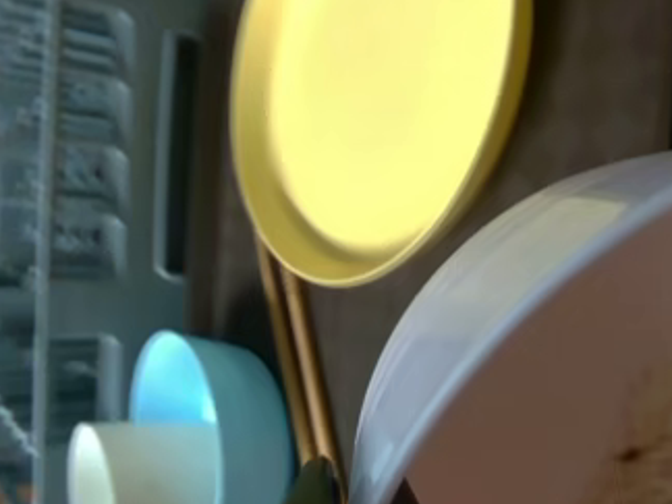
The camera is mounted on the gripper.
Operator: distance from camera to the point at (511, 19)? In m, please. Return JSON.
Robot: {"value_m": 0.205}
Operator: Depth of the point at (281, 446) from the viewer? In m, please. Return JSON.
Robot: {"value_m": 0.325}
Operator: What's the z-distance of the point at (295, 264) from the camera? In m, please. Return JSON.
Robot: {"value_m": 0.307}
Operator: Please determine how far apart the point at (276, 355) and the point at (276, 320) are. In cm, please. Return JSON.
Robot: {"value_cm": 2.0}
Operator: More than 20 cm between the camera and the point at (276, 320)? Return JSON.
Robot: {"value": true}
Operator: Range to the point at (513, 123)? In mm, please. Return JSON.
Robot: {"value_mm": 227}
